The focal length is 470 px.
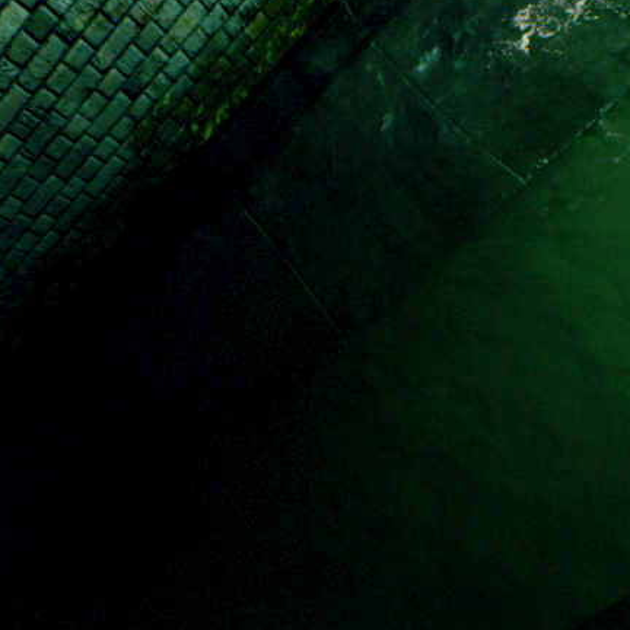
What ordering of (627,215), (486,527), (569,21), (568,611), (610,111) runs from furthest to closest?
1. (569,21)
2. (610,111)
3. (627,215)
4. (486,527)
5. (568,611)

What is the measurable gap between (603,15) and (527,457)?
91.0 inches

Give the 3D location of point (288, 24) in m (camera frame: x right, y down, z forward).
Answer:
(-0.14, -1.67, 2.88)

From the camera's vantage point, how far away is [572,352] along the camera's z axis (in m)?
2.08

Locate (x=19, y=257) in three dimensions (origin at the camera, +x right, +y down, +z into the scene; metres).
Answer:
(-1.85, -0.34, 3.09)

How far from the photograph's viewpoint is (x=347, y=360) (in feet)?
9.02

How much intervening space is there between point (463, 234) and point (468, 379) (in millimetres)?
783

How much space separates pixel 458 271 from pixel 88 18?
2.25 m

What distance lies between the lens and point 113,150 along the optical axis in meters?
2.92

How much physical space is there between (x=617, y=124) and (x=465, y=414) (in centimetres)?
167

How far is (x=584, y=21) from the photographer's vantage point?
254cm

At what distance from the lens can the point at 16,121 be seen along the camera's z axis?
2.62m

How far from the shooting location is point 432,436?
229 centimetres

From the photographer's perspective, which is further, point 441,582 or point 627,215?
point 627,215

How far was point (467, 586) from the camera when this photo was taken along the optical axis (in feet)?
6.36

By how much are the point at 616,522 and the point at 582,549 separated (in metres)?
0.17

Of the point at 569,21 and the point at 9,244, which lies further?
the point at 9,244

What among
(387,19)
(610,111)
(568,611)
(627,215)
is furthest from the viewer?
(387,19)

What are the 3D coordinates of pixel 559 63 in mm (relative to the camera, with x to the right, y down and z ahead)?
(1310, -1320, 2538)

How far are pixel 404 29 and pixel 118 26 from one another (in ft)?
5.18

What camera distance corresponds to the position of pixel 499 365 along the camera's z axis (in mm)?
2243

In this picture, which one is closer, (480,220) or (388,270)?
(480,220)

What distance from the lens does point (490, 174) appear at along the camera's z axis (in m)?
2.53
